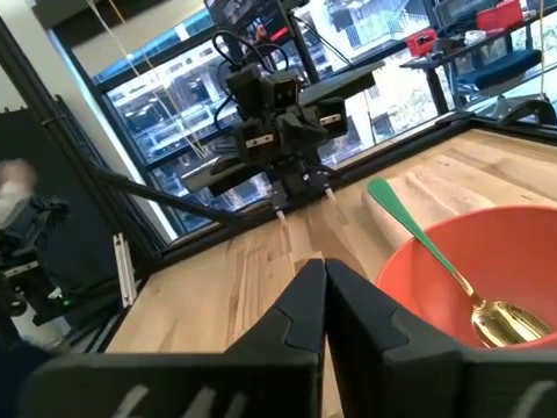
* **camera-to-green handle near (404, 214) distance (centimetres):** 33
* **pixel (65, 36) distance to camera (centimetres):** 345
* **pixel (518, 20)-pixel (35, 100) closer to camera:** pixel (35, 100)
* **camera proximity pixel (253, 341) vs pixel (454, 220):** pixel (253, 341)
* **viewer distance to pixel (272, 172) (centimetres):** 77
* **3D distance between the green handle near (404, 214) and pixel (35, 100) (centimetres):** 71
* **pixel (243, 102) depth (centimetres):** 62
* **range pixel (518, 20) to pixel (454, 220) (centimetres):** 271
